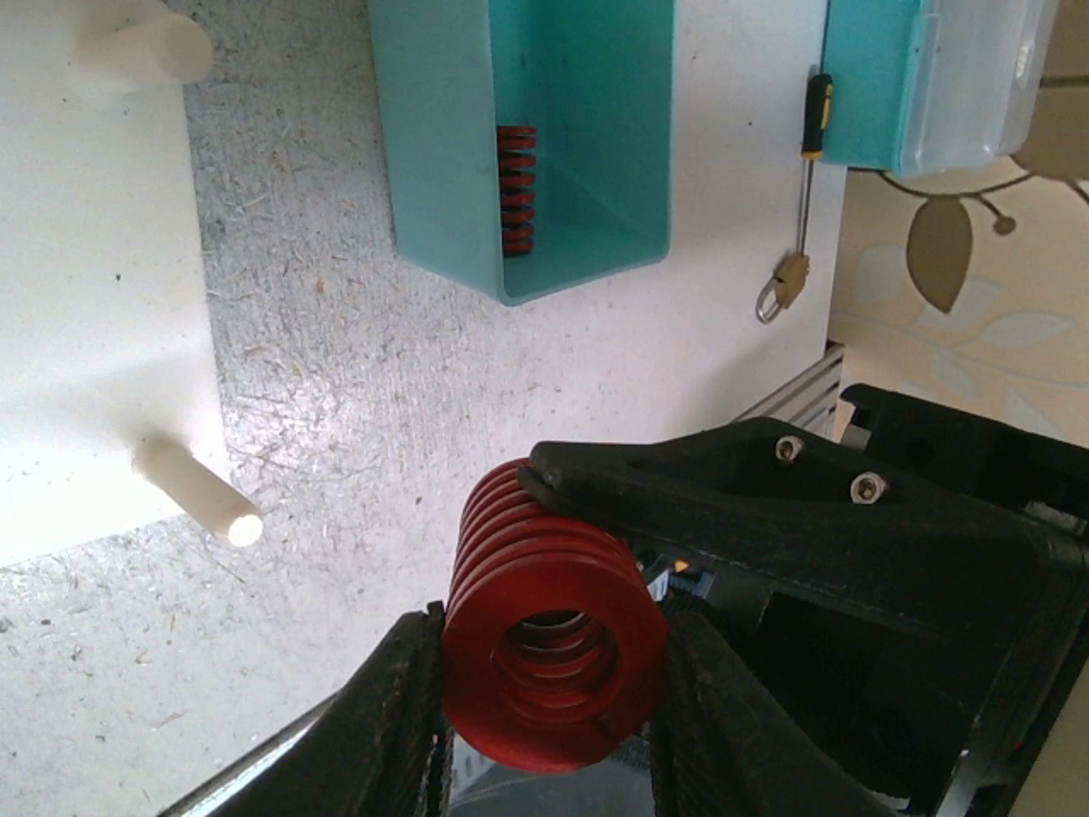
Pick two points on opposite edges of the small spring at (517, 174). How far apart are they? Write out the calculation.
Physical size ≈ 5.2 cm
Edge pixels: (517, 126), (517, 254)
Size in pixels = 254 - 126 = 128 px
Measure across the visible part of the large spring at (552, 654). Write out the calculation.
Physical size ≈ 3.4 cm
Edge pixels: (534, 771), (573, 519)
Size in pixels = √((573 - 534)² + (771 - 519)²) = 255 px
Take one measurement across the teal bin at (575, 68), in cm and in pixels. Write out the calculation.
Physical size ≈ 12.0 cm
Edge pixels: (387, 152), (669, 152)
Size in pixels = 669 - 387 = 282 px
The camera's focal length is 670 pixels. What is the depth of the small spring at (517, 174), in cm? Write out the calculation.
Distance from the camera = focal length × physical size / size in pixels = 670 × 5.2 / 128 = 27.2 cm
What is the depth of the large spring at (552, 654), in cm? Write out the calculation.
Distance from the camera = focal length × physical size / size in pixels = 670 × 3.4 / 255 = 8.9 cm
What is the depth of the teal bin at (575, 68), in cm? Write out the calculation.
Distance from the camera = focal length × physical size / size in pixels = 670 × 12.0 / 282 = 28.5 cm
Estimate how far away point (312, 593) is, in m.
0.297
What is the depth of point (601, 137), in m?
0.306
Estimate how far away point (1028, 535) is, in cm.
9.5
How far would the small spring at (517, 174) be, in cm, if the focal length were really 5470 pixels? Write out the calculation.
Distance from the camera = focal length × physical size / size in pixels = 5470 × 5.2 / 128 = 222.2 cm
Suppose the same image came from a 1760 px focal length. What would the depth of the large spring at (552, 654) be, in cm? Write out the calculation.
Distance from the camera = focal length × physical size / size in pixels = 1760 × 3.4 / 255 = 23.5 cm
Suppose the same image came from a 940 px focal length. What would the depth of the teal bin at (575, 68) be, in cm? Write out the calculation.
Distance from the camera = focal length × physical size / size in pixels = 940 × 12.0 / 282 = 40.0 cm
